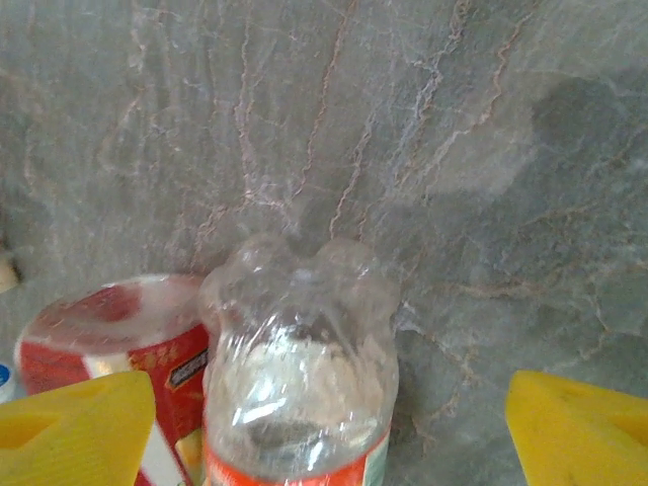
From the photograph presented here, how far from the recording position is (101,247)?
21.6cm

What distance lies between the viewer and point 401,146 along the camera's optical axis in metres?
0.115

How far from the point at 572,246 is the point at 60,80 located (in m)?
0.237

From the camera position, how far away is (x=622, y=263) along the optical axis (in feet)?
0.308

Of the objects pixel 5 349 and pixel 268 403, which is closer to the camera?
pixel 268 403

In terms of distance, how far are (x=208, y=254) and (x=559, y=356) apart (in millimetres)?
134

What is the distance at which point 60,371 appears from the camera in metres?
0.123

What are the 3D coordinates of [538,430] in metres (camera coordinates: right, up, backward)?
(0.043, -0.039, -0.080)

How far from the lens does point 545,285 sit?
0.341 ft

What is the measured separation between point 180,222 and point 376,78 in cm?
10.8

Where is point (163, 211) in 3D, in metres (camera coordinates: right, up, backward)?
(-0.075, 0.013, -0.180)

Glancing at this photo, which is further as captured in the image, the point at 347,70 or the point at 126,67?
the point at 126,67

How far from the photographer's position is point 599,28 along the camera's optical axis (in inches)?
3.39

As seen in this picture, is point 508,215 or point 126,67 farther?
point 126,67

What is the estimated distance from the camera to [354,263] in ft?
0.428

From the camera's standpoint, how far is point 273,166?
14.1 centimetres

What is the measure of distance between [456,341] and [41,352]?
13.1 cm

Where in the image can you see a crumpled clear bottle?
(299,354)

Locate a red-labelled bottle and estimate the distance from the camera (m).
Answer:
(301, 395), 0.097 m
